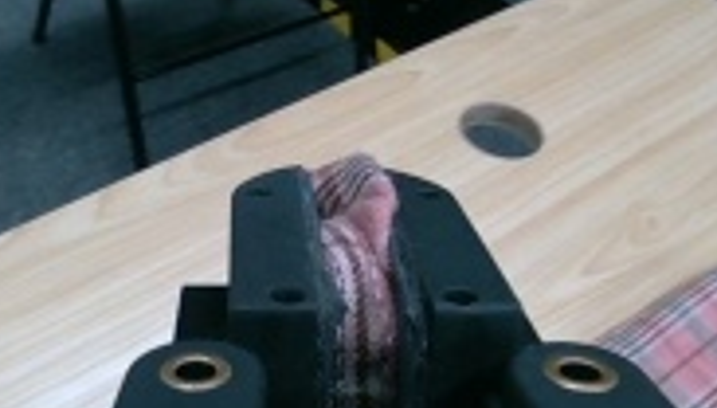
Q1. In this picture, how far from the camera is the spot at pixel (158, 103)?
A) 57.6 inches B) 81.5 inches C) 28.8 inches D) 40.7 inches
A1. A

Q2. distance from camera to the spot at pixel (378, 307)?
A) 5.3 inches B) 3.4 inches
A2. B

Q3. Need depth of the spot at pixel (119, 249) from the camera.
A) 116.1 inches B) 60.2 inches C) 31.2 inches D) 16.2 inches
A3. D

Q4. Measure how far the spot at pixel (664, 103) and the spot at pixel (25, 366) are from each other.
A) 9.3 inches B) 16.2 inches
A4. B

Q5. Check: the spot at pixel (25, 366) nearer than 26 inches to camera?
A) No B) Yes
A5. B

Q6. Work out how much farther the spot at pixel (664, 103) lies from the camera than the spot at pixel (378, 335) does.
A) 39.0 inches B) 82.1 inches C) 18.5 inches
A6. C

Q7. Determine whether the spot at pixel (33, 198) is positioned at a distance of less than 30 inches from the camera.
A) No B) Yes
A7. A

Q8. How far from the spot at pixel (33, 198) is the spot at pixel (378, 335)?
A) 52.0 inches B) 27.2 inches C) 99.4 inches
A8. A

